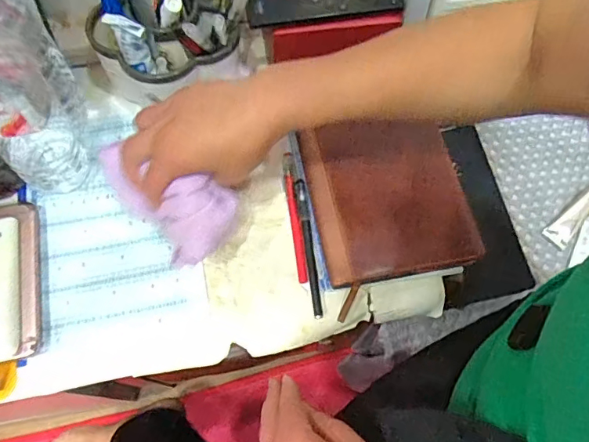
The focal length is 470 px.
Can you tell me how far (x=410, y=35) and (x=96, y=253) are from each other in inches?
13.94

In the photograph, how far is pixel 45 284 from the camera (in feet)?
1.50

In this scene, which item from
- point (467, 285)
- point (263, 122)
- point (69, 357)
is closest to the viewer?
point (263, 122)

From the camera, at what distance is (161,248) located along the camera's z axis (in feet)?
1.55

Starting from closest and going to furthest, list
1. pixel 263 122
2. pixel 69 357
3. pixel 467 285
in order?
1. pixel 263 122
2. pixel 69 357
3. pixel 467 285

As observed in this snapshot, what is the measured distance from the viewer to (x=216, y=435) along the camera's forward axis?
893 millimetres

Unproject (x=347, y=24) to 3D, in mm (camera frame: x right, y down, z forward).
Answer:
(53, -195, 468)

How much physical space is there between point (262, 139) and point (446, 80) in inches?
5.51

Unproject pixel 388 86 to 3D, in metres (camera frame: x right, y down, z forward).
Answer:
(0.068, -0.098, 0.343)

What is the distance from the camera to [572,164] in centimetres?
63.3

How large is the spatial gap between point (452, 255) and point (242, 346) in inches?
8.52

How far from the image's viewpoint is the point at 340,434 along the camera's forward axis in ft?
1.14

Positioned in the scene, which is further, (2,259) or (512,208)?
(512,208)

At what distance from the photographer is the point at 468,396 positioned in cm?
36.7

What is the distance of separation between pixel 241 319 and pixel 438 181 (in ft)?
0.77

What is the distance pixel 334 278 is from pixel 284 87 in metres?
0.18

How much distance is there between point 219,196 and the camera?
0.40 m

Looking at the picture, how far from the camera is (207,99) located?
0.37 metres

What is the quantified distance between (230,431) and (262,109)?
74.8 cm

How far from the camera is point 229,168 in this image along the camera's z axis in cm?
37.4

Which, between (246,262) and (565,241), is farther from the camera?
(565,241)

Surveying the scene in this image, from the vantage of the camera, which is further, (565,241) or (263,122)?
(565,241)

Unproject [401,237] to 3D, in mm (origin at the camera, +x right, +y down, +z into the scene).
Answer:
(102, 16, 450)
